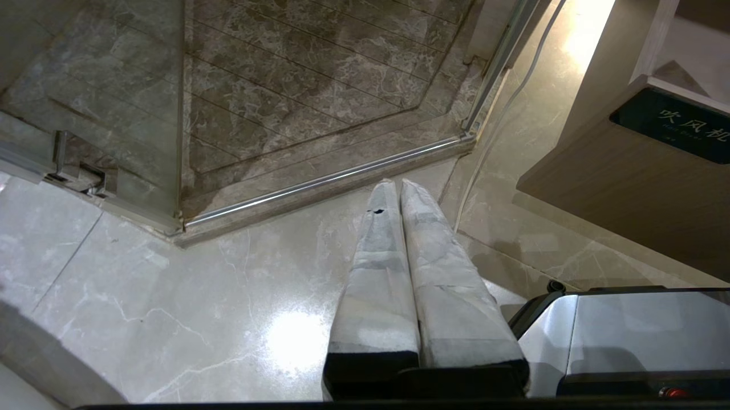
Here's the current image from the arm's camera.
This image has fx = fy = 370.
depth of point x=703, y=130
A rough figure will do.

27 centimeters

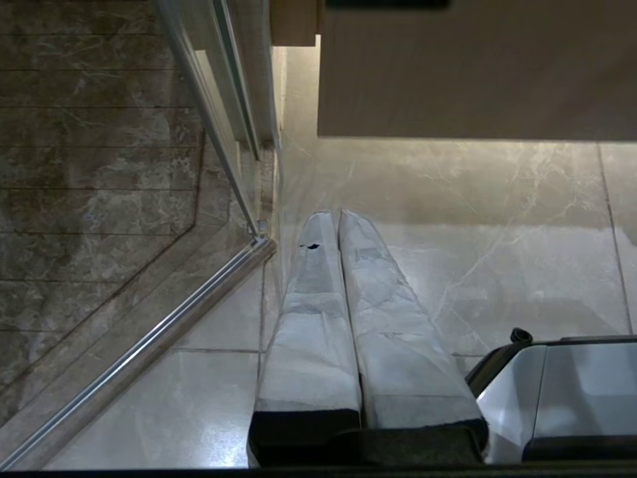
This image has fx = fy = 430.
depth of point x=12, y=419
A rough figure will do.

60 centimeters

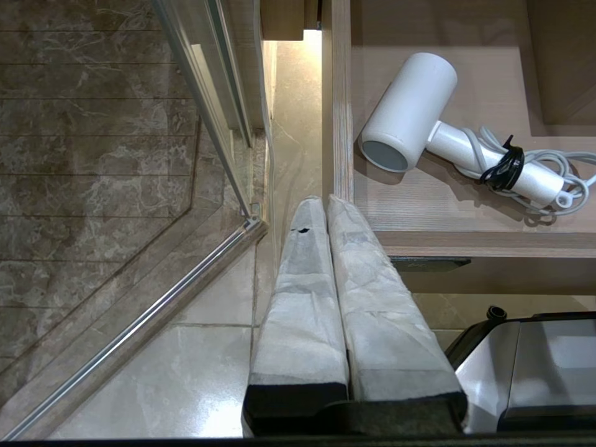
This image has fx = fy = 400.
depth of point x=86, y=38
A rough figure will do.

80 centimeters

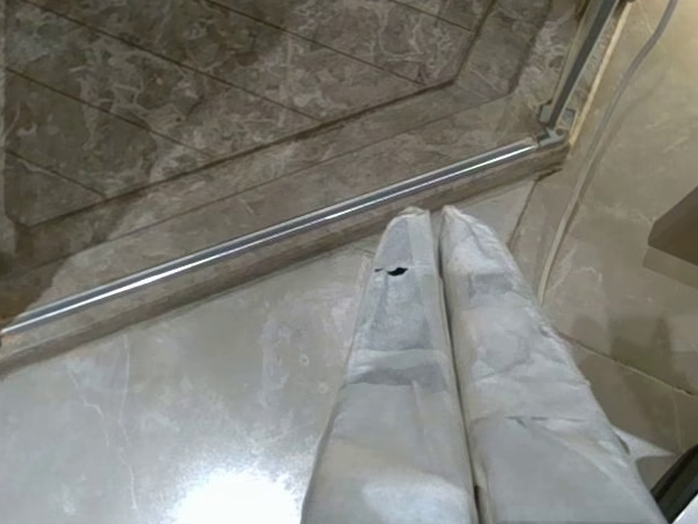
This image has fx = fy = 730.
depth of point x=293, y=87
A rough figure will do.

74 centimeters

